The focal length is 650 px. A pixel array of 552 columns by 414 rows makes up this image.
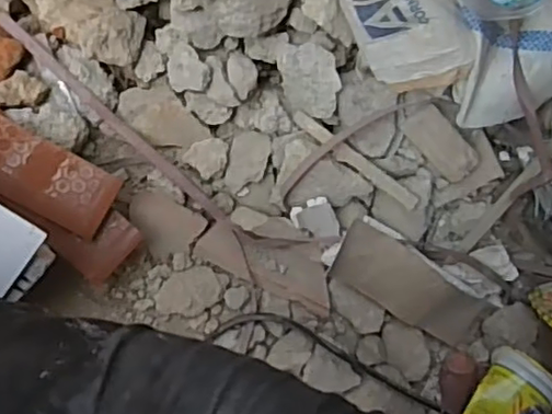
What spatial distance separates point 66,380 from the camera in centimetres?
30.6

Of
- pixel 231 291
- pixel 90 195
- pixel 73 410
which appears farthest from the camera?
pixel 231 291

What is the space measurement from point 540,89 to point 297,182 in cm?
20.9

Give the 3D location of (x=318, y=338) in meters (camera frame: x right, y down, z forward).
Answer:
(0.038, 0.111, 0.555)

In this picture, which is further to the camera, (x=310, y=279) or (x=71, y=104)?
(x=310, y=279)

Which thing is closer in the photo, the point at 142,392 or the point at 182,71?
the point at 142,392

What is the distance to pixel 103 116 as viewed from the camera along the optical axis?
51.1cm

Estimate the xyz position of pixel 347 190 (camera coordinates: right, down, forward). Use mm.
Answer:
(62, -15, 544)

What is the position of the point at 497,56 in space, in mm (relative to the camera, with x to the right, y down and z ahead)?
(175, -119, 495)

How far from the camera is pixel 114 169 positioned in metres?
0.540

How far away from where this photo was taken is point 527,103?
0.503m

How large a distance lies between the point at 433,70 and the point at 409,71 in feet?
0.063

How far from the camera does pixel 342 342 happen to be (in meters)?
0.589

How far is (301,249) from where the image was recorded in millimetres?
558

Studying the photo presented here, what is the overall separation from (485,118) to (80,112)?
0.324m

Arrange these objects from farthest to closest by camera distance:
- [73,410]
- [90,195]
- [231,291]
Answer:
[231,291] → [90,195] → [73,410]

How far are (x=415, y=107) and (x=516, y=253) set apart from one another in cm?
18.2

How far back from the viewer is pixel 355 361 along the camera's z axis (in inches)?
22.42

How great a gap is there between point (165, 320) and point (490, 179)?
308 millimetres

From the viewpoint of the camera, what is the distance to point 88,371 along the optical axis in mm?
310

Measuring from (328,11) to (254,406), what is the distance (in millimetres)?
301

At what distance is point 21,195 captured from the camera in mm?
483

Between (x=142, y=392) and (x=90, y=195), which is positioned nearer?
(x=142, y=392)
